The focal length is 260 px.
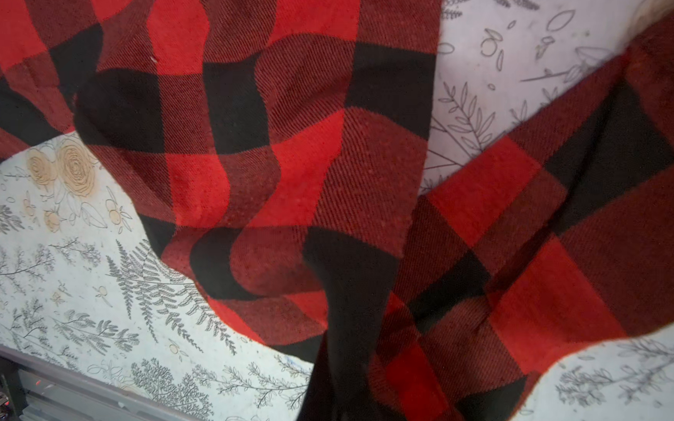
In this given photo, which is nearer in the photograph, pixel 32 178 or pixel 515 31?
pixel 515 31

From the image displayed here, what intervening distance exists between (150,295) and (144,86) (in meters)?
0.138

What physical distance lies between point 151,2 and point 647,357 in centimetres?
27.5

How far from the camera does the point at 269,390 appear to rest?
0.182 meters

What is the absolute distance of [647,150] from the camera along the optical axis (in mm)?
87

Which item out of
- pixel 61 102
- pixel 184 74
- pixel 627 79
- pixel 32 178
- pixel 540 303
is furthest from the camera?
pixel 32 178

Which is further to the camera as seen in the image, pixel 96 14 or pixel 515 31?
pixel 96 14

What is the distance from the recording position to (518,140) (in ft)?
0.336

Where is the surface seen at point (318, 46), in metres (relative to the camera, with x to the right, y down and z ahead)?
(-0.008, -0.066, 0.109)

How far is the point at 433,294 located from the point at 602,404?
0.087 meters

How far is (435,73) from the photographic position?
106 mm

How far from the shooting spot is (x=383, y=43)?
4.14 inches

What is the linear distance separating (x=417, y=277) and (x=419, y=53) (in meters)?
0.093

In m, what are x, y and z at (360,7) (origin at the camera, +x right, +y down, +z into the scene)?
(0.010, -0.079, 0.104)

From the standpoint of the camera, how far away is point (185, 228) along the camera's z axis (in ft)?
0.486

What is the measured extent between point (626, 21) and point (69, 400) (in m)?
0.470

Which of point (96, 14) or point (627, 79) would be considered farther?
point (96, 14)

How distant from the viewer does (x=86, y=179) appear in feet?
0.609

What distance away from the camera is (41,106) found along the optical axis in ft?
0.572

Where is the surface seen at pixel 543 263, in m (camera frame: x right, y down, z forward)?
(0.084, 0.020, 0.106)

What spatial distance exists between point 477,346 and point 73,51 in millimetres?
274

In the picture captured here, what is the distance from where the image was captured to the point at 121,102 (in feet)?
0.433

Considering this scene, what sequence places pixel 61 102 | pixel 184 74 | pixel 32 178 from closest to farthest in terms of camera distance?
pixel 184 74
pixel 61 102
pixel 32 178
